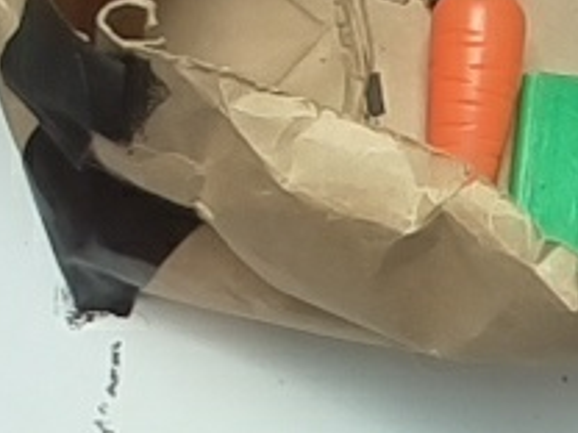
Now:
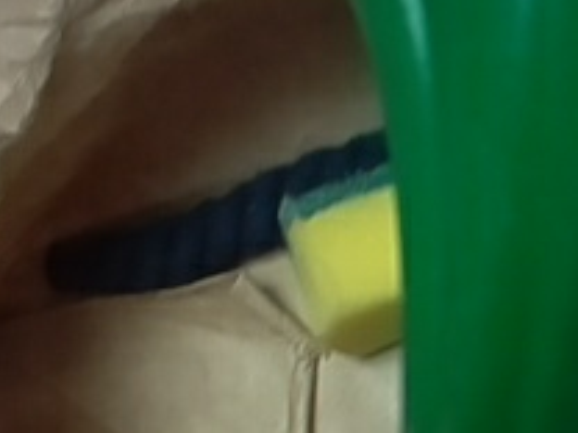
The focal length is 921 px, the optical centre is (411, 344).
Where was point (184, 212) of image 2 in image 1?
out of view
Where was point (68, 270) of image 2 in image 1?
out of view
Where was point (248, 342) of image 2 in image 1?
out of view
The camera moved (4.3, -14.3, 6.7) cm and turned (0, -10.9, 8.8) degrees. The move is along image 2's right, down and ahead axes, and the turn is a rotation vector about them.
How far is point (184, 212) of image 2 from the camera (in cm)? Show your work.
Match in image 1: out of view, so can't triangulate
Estimated depth ≈ 21.1 cm
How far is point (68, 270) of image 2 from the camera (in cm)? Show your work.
Match in image 1: out of view, so can't triangulate
Estimated depth ≈ 21.5 cm
